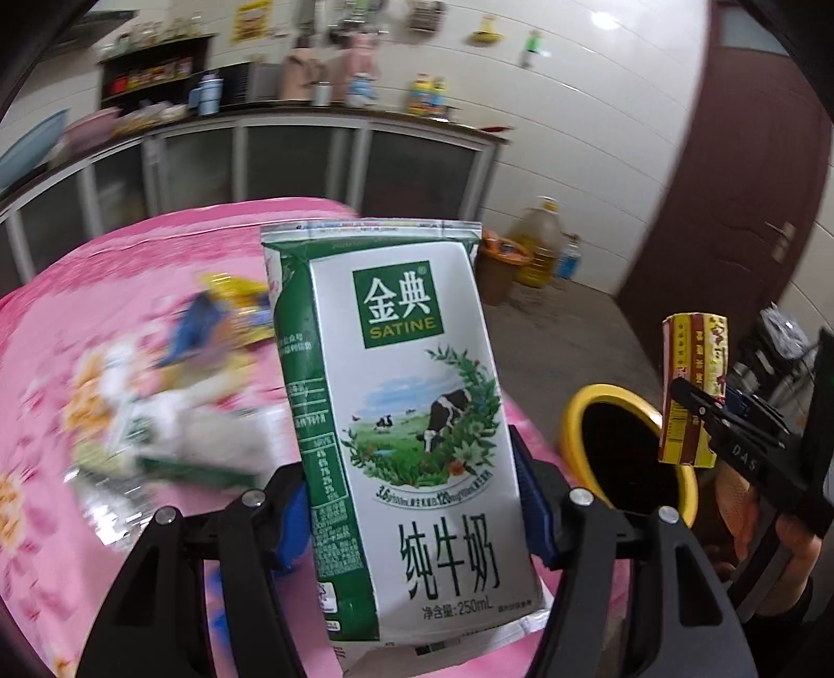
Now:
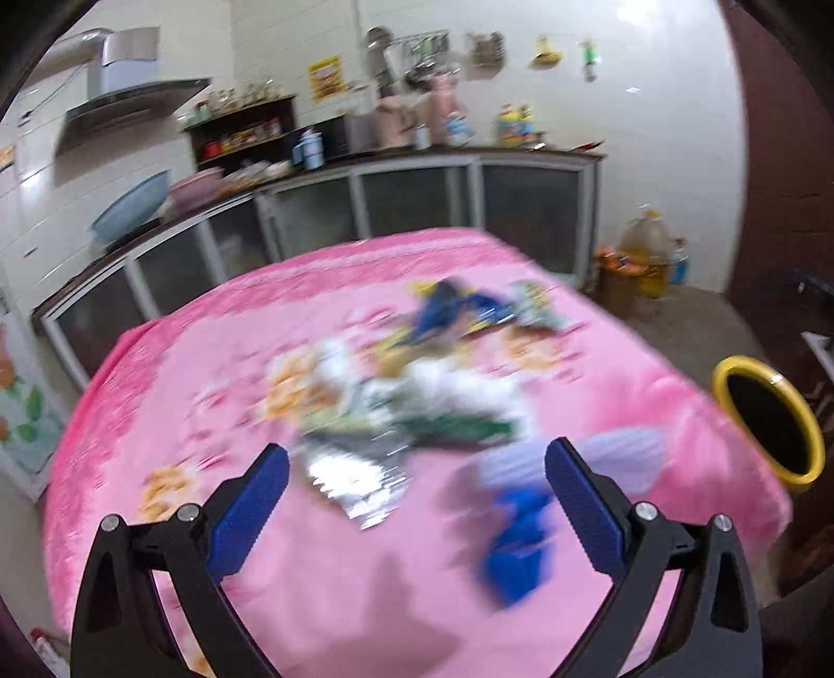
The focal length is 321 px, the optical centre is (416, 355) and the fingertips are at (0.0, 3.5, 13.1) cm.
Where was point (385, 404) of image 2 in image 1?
[142, 434]
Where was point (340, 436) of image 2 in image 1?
[97, 471]
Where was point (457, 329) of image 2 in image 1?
[227, 344]
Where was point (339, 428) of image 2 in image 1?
[93, 464]
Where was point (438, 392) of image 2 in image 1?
[175, 434]
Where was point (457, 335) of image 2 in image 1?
[232, 348]
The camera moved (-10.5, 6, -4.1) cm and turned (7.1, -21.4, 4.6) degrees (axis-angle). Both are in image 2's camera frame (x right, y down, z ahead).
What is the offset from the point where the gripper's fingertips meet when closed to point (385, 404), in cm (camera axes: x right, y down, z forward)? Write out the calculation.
Same point in image 1: (142, 434)
Lens distortion: too large to triangulate
Estimated depth: about 28.1 cm
Right of the camera = (x - centre x) * depth / focal length = (385 - 416) * 28.1 / 321 = -2.7 cm
Down from the camera = (y - centre y) * depth / focal length = (404 - 355) * 28.1 / 321 = 4.3 cm
From the fingertips = (right, down, depth) - fingertips = (-2.7, 4.3, 28.1) - (0.0, 3.5, 13.1) = (-2.7, 0.8, 15.0) cm
Is that point where the fingertips would close? no
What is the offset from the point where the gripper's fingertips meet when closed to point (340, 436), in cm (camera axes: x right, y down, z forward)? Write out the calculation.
Same point in image 1: (97, 471)
Lens distortion: too large to triangulate
Estimated depth: about 23.3 cm
Right of the camera: about -5.8 cm
Down from the camera: about 6.1 cm
From the fingertips = (right, down, depth) - fingertips = (-5.8, 6.1, 23.3) - (0.0, 3.5, 13.1) = (-5.8, 2.6, 10.2) cm
Is that point where the fingertips would close? no
